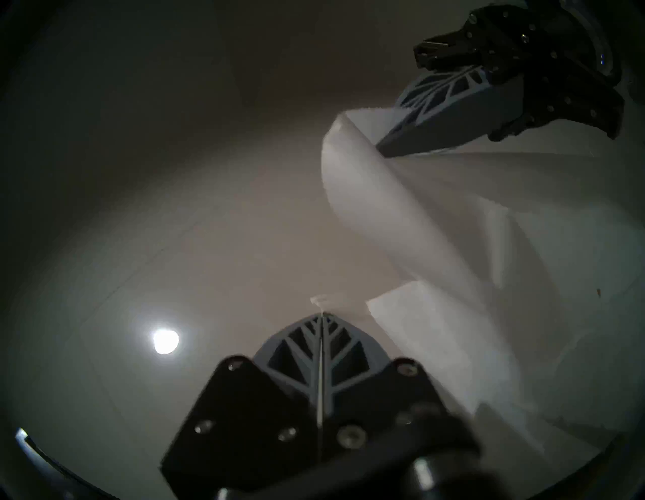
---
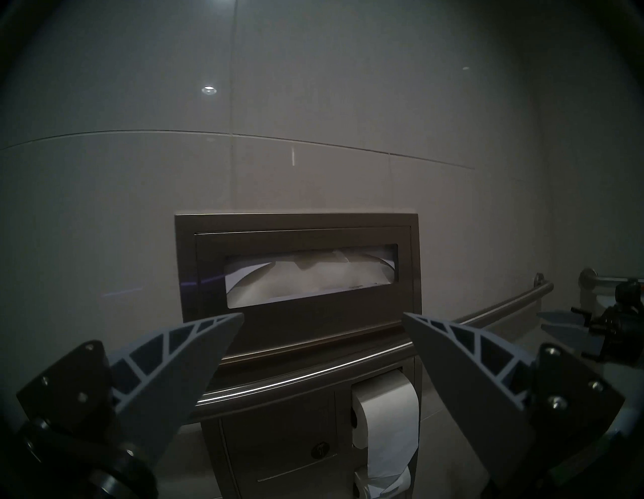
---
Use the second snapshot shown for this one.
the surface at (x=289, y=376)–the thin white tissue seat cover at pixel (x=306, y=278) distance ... 149mm
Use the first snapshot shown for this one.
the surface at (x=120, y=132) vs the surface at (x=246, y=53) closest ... The surface at (x=120, y=132)
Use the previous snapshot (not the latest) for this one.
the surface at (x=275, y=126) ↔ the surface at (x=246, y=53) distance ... 710mm
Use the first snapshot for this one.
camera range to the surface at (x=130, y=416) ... 173mm
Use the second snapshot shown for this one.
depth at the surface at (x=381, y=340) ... 465mm
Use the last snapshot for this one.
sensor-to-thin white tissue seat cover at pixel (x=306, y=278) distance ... 402mm
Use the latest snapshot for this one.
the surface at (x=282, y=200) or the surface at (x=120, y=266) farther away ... The surface at (x=282, y=200)
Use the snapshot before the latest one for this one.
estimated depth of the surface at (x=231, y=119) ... 1037mm
